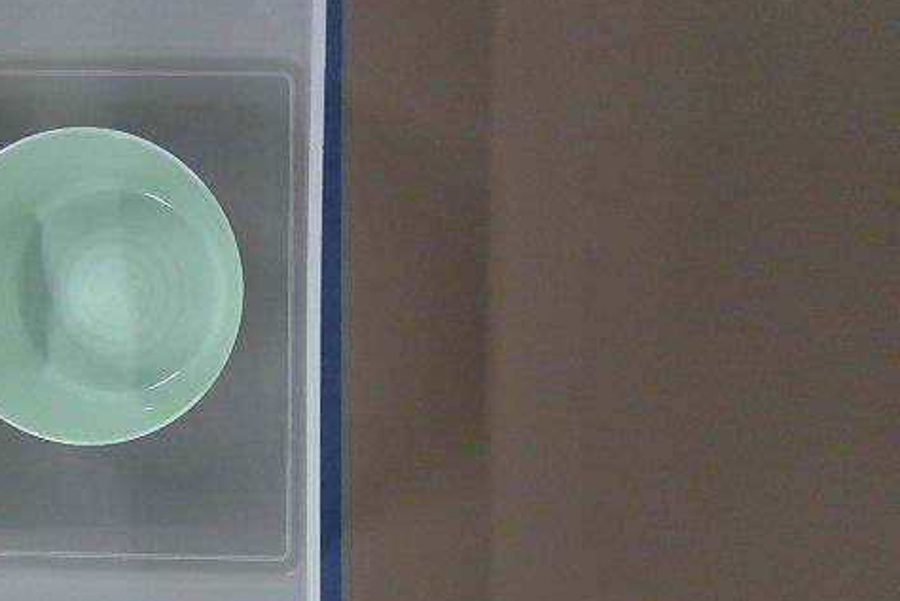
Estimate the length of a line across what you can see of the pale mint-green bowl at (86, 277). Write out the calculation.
Actual span ≈ 12.1 cm
Edges: (86, 127), (86, 444)
Span in pixels = 444 - 127 = 317 px
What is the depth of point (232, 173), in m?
0.378
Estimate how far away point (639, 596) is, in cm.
38.9
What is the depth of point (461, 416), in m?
0.385
